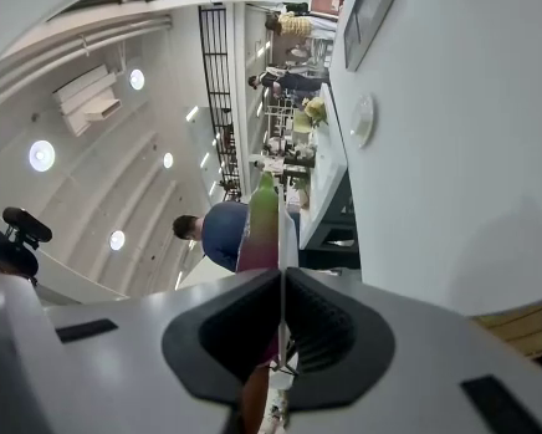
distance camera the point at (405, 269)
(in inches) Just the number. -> 10.9
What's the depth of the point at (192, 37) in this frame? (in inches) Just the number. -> 141.8
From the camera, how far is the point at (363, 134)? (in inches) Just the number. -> 17.3
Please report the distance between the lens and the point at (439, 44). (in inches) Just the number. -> 5.6
